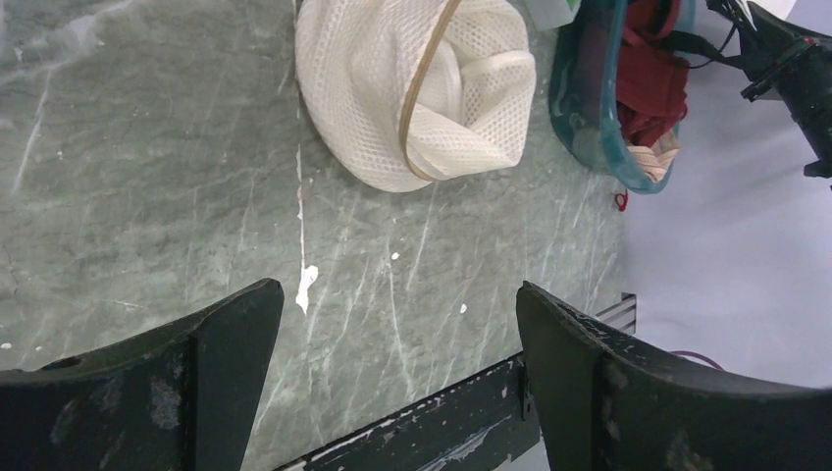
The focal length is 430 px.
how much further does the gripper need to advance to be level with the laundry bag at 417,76 Something like 0.135 m.
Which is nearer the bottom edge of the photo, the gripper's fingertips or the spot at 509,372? The spot at 509,372 is closer to the bottom edge than the gripper's fingertips.
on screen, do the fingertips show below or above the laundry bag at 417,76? The fingertips appear below the laundry bag at 417,76 in the image.
